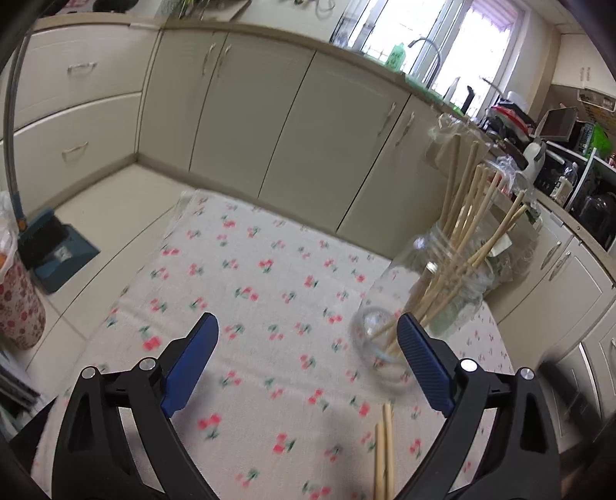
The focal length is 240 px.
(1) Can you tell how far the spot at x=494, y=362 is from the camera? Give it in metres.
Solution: 0.238 metres.
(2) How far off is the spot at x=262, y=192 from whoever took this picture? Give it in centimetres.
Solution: 99.9 centimetres.
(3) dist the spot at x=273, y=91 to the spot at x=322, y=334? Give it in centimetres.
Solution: 86.9 centimetres.
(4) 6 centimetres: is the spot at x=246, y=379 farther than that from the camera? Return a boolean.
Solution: True
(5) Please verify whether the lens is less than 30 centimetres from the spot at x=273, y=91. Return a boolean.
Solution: False
